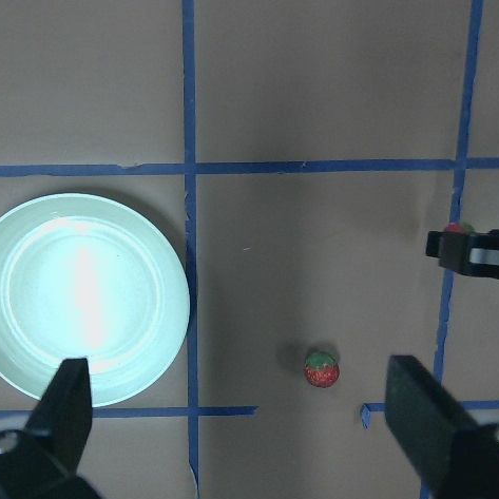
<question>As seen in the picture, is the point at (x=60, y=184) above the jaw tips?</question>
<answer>Yes.</answer>
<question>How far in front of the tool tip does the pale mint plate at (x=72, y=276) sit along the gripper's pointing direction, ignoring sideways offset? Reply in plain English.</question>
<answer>The pale mint plate at (x=72, y=276) lies ahead of the gripper tips, along the gripper axis, by 28.2 cm.</answer>
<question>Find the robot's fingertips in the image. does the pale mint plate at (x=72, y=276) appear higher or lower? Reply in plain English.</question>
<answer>The pale mint plate at (x=72, y=276) is higher in the image.</answer>
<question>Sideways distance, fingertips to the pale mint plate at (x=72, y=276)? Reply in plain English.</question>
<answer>Lining my fingers up with the pale mint plate at (x=72, y=276) takes a sideways move of 13.5 cm left.</answer>
